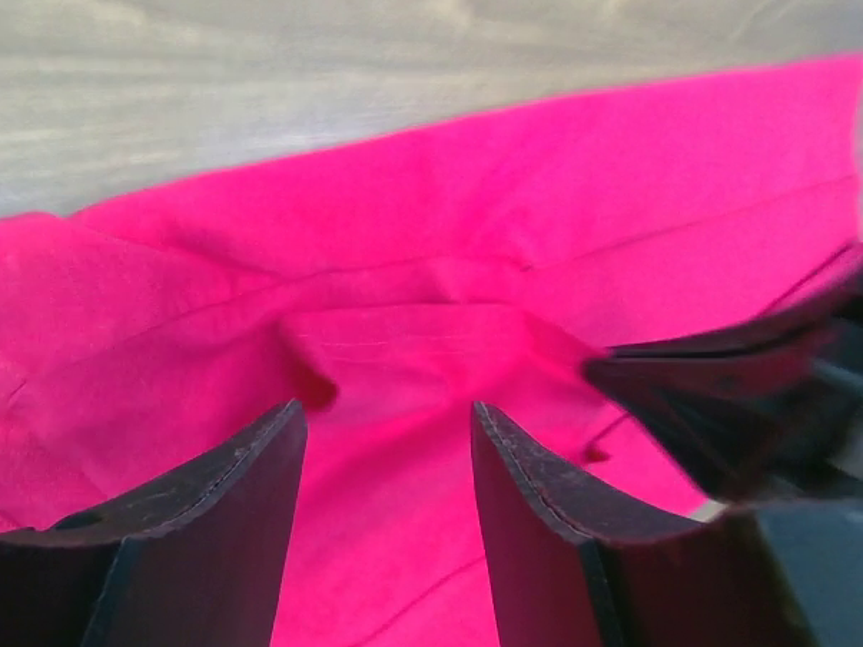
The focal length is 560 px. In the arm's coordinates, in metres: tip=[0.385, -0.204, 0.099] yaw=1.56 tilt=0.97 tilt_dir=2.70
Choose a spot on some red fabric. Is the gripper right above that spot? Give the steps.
Red fabric: at (400, 278)
Spot straight below the gripper: (290, 386)
Offset right in the picture ~ 0.047 m
Offset up in the picture ~ 0.044 m
Picture right, in the arm's axes = (cos(yaw), sin(yaw)) = (cos(1.56), sin(1.56)) = (0.011, 1.000)
Picture up, in the arm's axes = (-sin(yaw), cos(yaw)) = (-1.000, 0.011)
Move = offset right * picture right + offset up * picture up = 0.047 * (0.011, 1.000) + 0.044 * (-1.000, 0.011) = (-0.043, 0.047) m
New position = tip + move = (0.385, -0.204) + (-0.043, 0.047) = (0.342, -0.157) m
Length of the move = sqrt((-0.043)**2 + 0.047**2) = 0.064 m
Lined up (within 0.02 m)? 0.064 >= 0.02, so no
